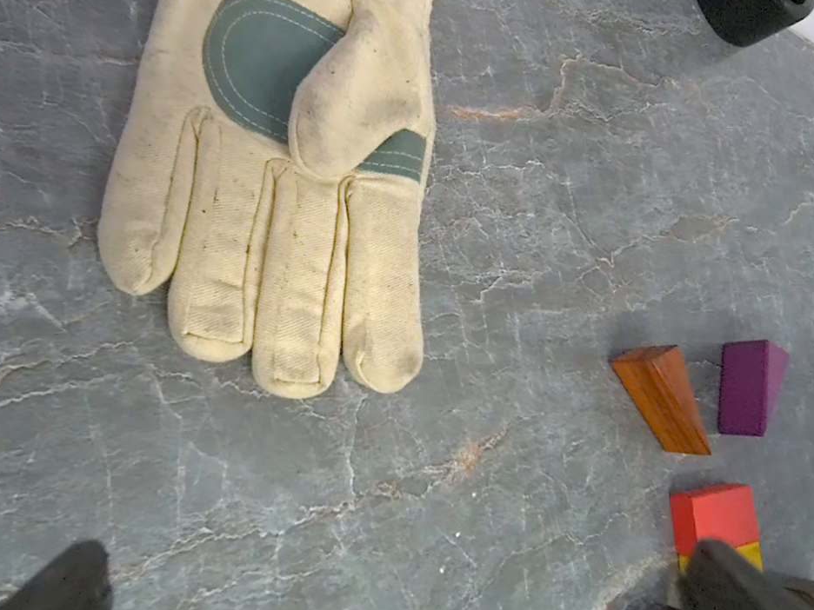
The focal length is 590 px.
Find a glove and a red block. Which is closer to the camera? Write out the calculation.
Glove: at (265, 187), depth ≈ 24.5 cm
Red block: at (711, 513), depth ≈ 33.8 cm
Comparison: 24.5 < 33.8
Answer: glove
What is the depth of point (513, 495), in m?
0.290
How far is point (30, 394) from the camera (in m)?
0.200
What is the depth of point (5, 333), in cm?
20.0
